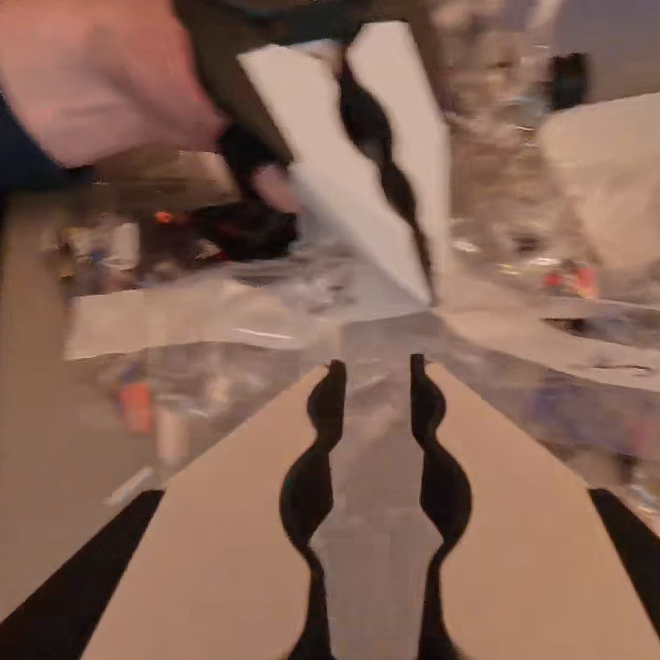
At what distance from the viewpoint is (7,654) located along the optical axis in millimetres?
67

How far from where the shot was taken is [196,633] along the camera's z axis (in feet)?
0.225

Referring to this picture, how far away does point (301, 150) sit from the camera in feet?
0.731

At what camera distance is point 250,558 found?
0.259ft

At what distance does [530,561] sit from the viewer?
0.076 m

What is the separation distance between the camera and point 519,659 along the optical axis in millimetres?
63

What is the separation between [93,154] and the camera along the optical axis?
0.347 meters

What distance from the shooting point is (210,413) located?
1.003 feet

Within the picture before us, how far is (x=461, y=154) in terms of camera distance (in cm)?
39.4
